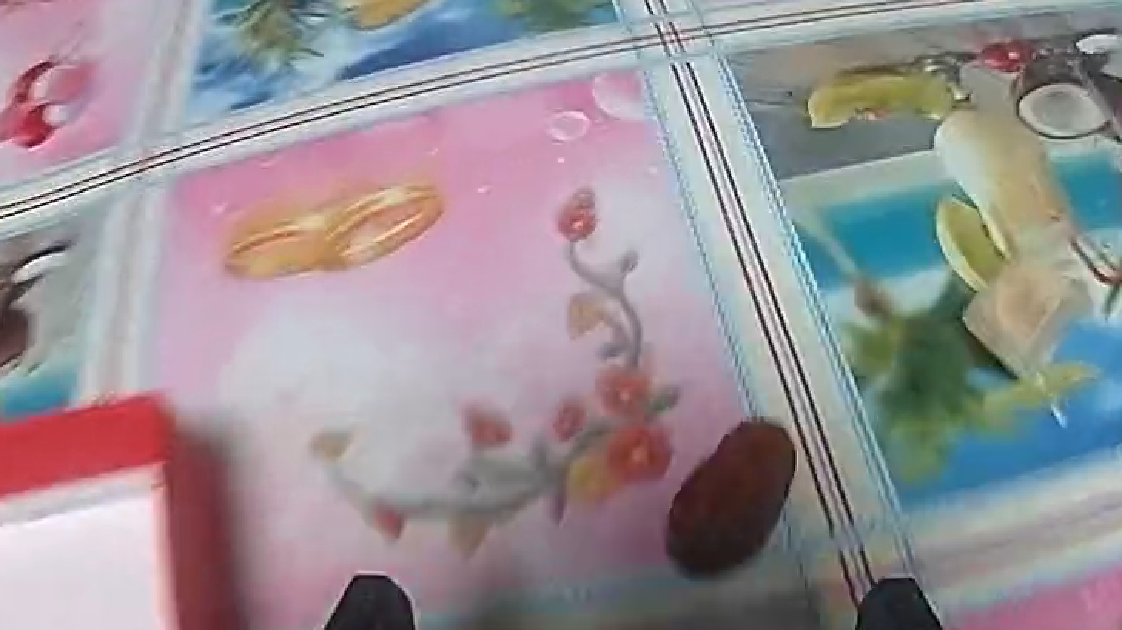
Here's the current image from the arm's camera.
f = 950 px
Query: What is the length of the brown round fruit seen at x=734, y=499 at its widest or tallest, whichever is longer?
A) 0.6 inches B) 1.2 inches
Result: B
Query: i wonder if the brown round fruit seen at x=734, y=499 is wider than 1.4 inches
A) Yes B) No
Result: B
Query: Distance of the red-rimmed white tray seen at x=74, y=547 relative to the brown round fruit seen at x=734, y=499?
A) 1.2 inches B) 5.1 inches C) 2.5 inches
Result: B
